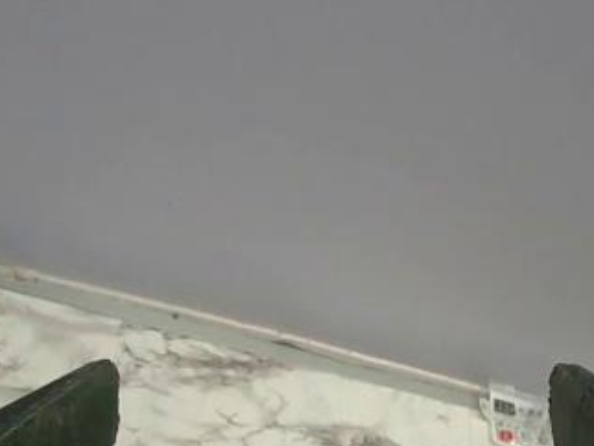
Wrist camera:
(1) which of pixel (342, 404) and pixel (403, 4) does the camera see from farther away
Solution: Pixel (342, 404)
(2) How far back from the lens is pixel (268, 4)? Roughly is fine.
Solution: 557 mm
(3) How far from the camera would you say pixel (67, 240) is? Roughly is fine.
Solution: 739 mm
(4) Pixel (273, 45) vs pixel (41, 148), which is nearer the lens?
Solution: Pixel (273, 45)
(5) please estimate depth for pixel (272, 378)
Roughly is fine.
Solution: 730 mm
